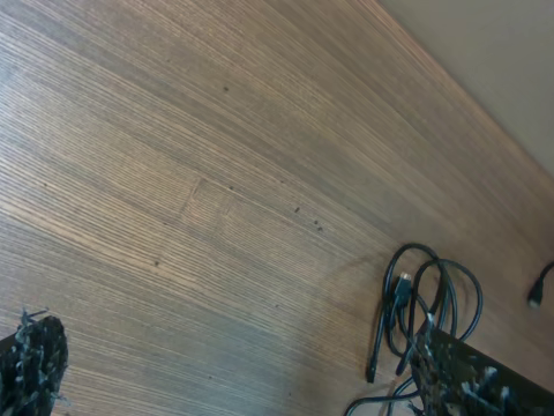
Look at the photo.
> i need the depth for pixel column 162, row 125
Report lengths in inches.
12.3
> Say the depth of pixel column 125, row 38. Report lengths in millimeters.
298
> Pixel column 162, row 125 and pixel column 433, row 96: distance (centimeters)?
34.4
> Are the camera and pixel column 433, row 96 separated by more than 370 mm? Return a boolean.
True
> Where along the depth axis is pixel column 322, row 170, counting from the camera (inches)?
15.7
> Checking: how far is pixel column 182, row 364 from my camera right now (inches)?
12.7
